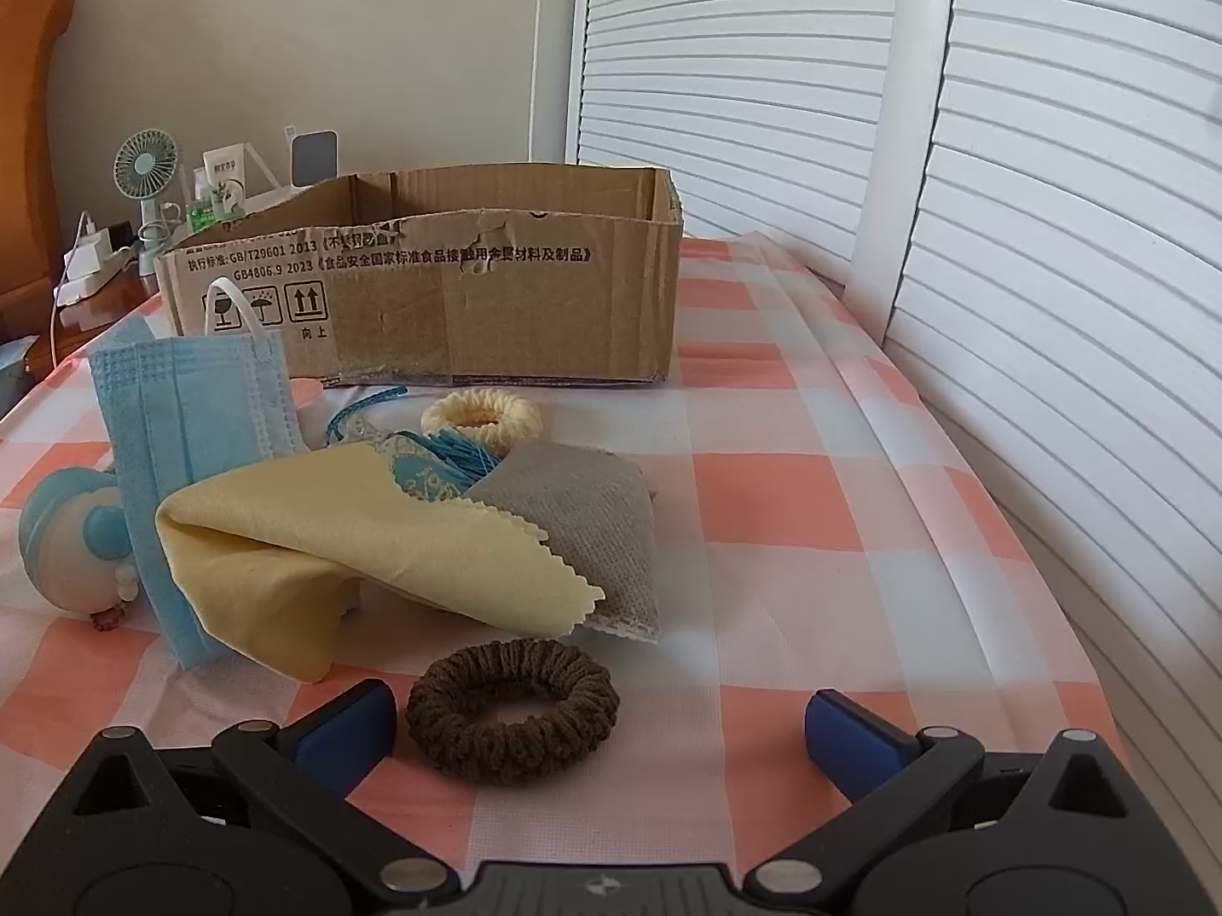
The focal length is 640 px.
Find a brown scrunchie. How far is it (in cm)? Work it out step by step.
Pixel: (479, 676)
Endpoints: (410, 732), (613, 688)
Apparent size = √((613 - 410)² + (732 - 688)²) = 208 px
Actual size ≈ 4.7 cm
Depth = focal length · actual size / apparent size = 640 · 4.7 / 208 = 14.5 cm
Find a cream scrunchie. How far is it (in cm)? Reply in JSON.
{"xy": [498, 419], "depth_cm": 25.5}
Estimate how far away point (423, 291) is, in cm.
25.0
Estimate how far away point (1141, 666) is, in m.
0.262
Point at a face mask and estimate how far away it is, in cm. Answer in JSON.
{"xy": [190, 407], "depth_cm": 13.4}
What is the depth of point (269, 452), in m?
0.158
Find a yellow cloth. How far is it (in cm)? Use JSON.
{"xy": [266, 546], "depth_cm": 13.5}
